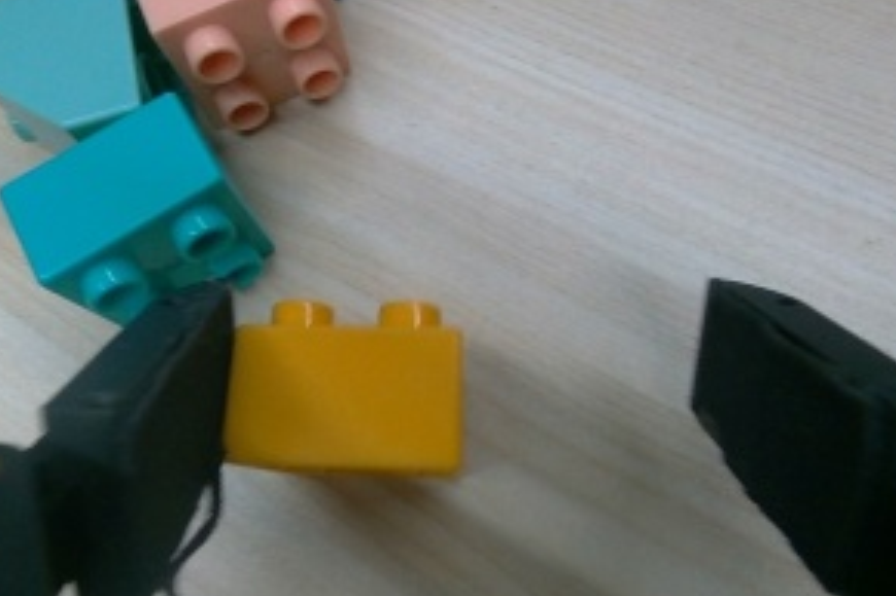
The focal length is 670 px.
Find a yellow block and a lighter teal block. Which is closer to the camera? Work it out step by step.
Yellow block: pixel (347, 393), depth ~ 8.7 cm
Lighter teal block: pixel (47, 50), depth ~ 11.2 cm
Depths: 8.7 < 11.2
Answer: yellow block
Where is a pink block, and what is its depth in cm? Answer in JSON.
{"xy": [251, 4], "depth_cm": 11.4}
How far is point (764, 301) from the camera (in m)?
0.083
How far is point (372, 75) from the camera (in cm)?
14.2
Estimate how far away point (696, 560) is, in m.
0.108
